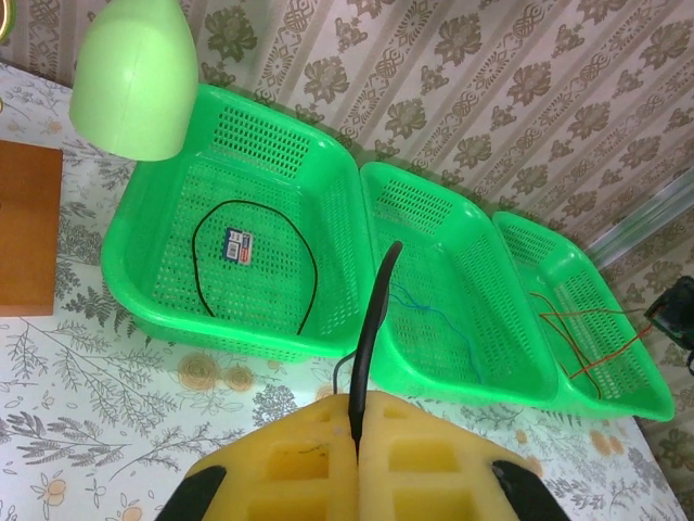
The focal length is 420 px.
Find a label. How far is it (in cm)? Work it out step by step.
Location: (236, 252)
Edges: (225, 244), (252, 248)
Apparent span = sqrt((252 - 225)^2 + (248 - 244)^2) = 27 px
Real span ≈ 3.3 cm
Depth = focal length * real span / apparent span = 420 * 3.3 / 27 = 51.3 cm
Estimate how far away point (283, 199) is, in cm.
63.7
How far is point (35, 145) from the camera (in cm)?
46.4
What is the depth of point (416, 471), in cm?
7.1
